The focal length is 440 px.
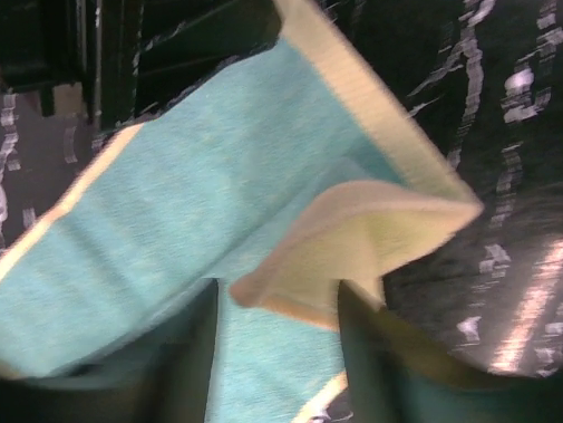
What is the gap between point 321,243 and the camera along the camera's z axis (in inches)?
6.61

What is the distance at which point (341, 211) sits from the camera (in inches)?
6.35

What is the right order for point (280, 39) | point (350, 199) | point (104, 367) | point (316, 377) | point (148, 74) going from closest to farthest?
point (104, 367) < point (148, 74) < point (350, 199) < point (280, 39) < point (316, 377)

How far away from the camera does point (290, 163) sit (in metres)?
0.193

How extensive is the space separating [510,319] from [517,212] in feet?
0.157

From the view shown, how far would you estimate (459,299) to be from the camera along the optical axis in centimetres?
19.1

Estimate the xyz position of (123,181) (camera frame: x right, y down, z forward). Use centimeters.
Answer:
(-7.6, -1.4, 21.1)

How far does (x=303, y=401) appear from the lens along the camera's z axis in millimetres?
214

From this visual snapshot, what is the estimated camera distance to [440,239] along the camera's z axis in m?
0.183

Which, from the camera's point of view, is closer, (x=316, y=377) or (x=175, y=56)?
(x=175, y=56)

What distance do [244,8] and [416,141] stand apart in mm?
86

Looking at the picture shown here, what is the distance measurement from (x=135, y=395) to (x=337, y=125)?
0.473ft

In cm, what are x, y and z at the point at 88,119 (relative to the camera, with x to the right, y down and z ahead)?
(-4.9, -2.3, 11.2)

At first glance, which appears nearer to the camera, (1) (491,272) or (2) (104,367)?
(2) (104,367)

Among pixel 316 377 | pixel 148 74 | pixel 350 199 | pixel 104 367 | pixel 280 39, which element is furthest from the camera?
pixel 316 377

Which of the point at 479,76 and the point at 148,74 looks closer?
the point at 148,74

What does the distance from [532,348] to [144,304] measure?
18.5 centimetres

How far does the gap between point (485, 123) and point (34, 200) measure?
0.715 feet

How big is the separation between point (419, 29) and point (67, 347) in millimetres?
237

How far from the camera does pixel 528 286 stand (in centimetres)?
18.4

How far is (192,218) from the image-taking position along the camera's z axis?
0.678 ft

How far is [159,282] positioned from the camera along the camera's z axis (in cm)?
21.8

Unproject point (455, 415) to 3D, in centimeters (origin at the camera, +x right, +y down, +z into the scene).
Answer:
(2.0, 2.4, 4.9)
